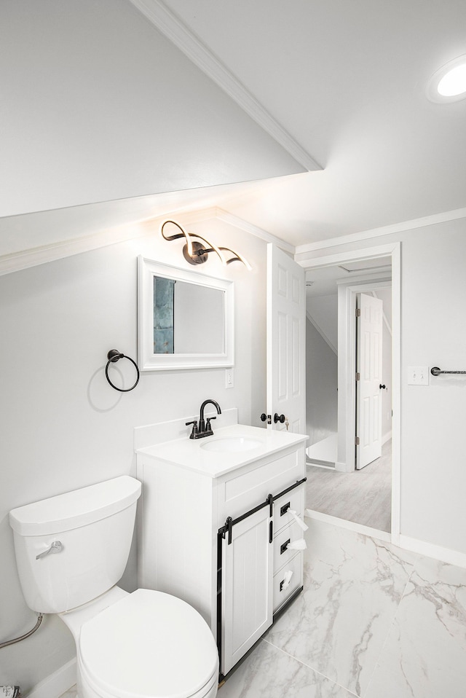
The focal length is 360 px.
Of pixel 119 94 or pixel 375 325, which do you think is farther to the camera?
pixel 375 325

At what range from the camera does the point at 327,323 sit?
183 inches

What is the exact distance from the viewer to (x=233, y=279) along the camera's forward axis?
89.0 inches

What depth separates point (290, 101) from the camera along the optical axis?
1.23m

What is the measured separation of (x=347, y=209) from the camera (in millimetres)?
2186

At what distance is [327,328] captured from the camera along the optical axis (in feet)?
15.4

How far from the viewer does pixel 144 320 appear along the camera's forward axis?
166 cm

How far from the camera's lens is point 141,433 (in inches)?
65.4

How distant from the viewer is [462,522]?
2.17 metres

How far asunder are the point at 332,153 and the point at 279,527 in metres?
1.72

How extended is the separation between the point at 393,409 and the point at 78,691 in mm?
2185

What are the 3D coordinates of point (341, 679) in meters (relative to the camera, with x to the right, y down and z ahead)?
(0.43, 1.31, 1.42)

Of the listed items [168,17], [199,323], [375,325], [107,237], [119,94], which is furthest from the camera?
[375,325]

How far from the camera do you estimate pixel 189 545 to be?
1388mm

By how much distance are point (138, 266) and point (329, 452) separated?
11.7ft

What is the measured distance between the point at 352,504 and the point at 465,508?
3.25 feet

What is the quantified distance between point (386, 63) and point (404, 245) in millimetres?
1537

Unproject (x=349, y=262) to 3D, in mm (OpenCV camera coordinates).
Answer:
(892, -658, 2723)

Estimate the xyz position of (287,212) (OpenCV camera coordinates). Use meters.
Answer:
(0.34, -0.85, 2.22)

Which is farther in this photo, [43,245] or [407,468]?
[407,468]

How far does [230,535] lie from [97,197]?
1236 mm

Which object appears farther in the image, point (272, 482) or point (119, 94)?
point (272, 482)

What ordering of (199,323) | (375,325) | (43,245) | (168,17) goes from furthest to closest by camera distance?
(375,325), (199,323), (43,245), (168,17)
